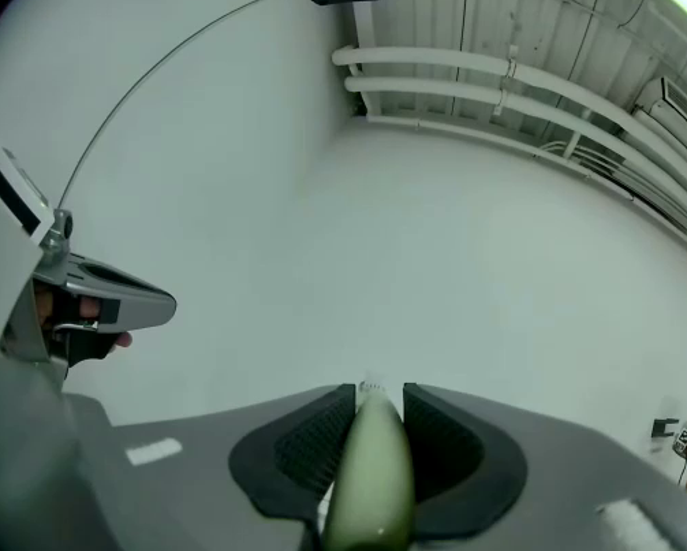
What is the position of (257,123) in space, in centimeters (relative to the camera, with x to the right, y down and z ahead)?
(-36.5, -60.5, 72.0)

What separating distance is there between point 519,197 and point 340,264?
956 mm

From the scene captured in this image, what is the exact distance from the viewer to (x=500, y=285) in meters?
0.65

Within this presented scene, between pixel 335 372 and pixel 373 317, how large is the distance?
23.9cm

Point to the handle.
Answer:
[369, 488]

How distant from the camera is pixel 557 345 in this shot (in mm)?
496

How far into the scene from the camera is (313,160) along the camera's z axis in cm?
113.2

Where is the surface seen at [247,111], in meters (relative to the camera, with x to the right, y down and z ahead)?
(-0.386, -0.620, 0.658)

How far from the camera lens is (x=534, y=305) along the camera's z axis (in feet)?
1.91

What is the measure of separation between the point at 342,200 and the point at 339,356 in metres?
0.71

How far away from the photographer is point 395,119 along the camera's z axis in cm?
108.5

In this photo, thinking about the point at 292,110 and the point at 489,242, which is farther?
the point at 292,110

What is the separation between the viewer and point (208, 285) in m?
0.74

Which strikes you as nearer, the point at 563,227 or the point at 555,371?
the point at 555,371

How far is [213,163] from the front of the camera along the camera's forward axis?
62.8cm

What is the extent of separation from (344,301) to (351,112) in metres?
1.40

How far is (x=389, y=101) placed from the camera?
4.211 feet
